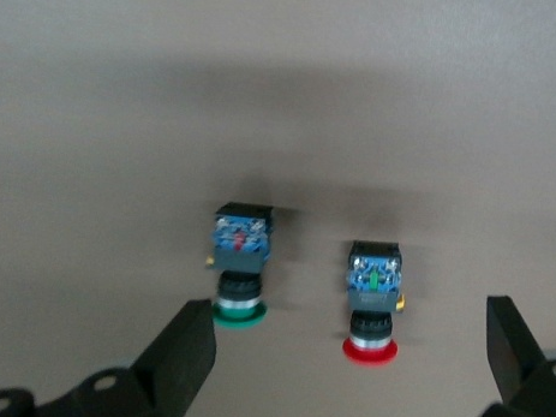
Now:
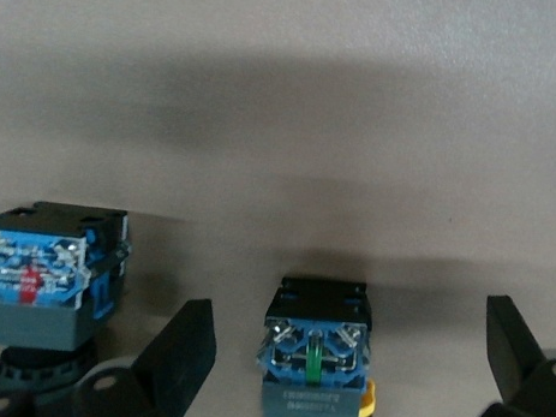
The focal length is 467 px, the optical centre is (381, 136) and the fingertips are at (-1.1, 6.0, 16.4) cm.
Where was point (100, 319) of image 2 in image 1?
[265, 260]
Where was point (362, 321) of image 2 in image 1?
[397, 258]
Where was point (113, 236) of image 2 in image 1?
[269, 219]
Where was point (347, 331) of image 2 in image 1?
[390, 263]
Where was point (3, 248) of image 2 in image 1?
[227, 224]
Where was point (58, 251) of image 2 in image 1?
[252, 225]
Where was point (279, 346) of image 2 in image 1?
[356, 271]
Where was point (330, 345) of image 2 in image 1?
[382, 270]
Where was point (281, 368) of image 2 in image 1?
[358, 282]
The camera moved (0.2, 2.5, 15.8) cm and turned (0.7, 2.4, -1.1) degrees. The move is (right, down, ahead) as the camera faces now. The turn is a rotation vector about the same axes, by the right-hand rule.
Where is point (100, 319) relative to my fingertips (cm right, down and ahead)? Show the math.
Match in image 1: (265, 260)
Lens distortion: small
Without the rotation = (265, 260) rotated by (-0.7, -2.4, 1.1) degrees = (241, 265)
Shift in x = 241 − 100 = 141 px
Pixels from centre = 241 − 381 = -140 px
Depth = (focal length × move right − pixels from centre × move ahead) / shift = (467 × 0.2 − (-140) × 15.8) / 141 = (93.4 − (-2212)) / 141 = 2305.4 / 141 = 16.4 cm
Right of the camera = (x − centre x) × depth / focal length = (100 − 381) × 16.4 / 467 = -9.9 cm
Down from the camera = (y − centre y) × depth / focal length = (319 − 136) × 16.4 / 467 = 6.4 cm
From the fingertips = (right, down, depth) − fingertips = (-9.9, 6.4, 16.4) − (-1.1, 6.0, 16.4) = (-8.8, 0.4, 0.0) cm
Between the fingers? no
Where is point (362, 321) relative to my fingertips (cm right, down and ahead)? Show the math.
Match in image 1: (397, 258)
Lens distortion: small
Without the rotation = (397, 258) rotated by (-0.7, -2.4, 1.1) degrees = (375, 264)
Shift in y = 264 − 321 = -57 px
Pixels from centre = 264 − 136 = 128 px
Depth = (focal length × move down − pixels from centre × move ahead) / shift = (467 × 2.5 − 128 × 15.8) / (-57) = (1167.5 − 2022.4) / (-57) = -854.9 / (-57) = 15.0 cm
Right of the camera = (x − centre x) × depth / focal length = (362 − 381) × 15.0 / 467 = -0.6 cm
Down from the camera = (y − centre y) × depth / focal length = (321 − 136) × 15.0 / 467 = 5.9 cm
From the fingertips = (right, down, depth) − fingertips = (-0.6, 5.9, 15.0) − (-1.1, 6.0, 16.4) = (0.5, -0.1, -1.4) cm
Between the fingers? yes
